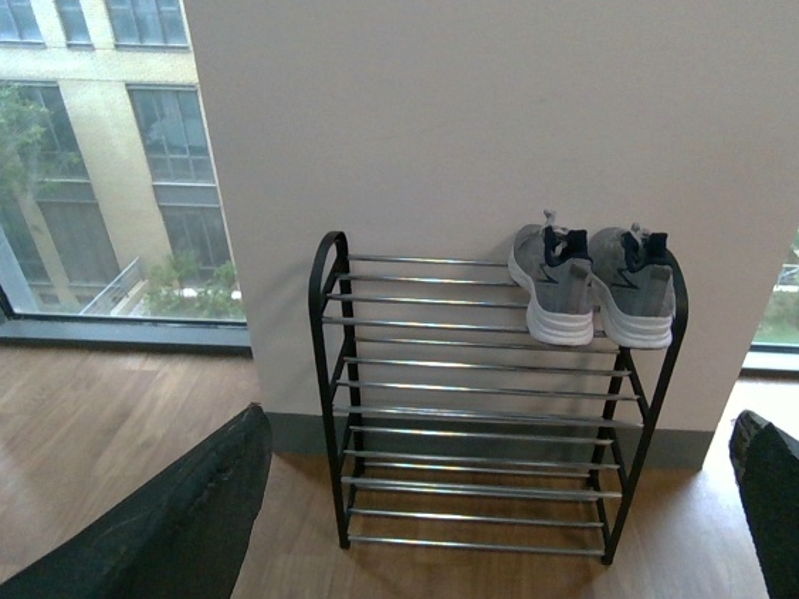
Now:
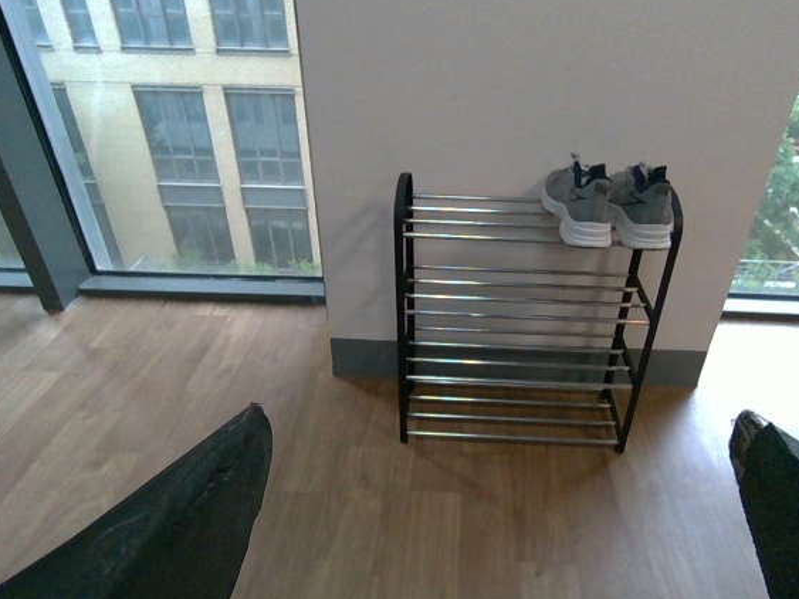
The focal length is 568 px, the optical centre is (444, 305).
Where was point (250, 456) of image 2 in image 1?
on the gripper
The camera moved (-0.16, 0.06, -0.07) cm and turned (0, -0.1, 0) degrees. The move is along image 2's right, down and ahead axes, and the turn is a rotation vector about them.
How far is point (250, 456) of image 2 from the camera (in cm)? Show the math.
In image 1: it moves with the camera, so can't triangulate
Estimated depth ~ 9.1 cm
